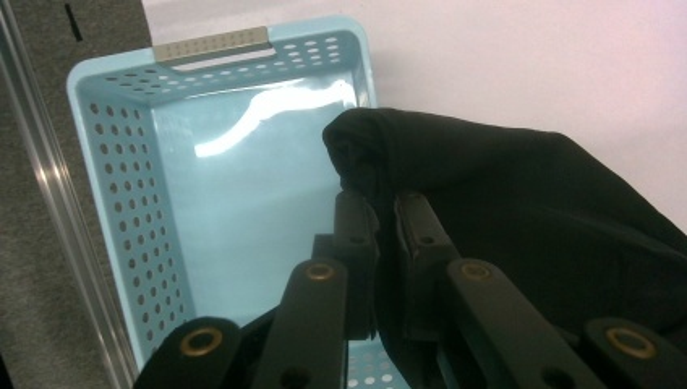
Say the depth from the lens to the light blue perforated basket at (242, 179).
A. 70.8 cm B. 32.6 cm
B. 32.6 cm
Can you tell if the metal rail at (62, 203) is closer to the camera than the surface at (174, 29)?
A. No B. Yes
A. No
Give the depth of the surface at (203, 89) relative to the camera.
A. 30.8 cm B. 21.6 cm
A. 30.8 cm
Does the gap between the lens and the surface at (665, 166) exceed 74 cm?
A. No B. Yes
A. No
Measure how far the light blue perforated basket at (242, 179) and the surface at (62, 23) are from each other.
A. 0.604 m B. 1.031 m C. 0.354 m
B. 1.031 m
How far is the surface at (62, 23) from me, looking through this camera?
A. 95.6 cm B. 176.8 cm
A. 95.6 cm
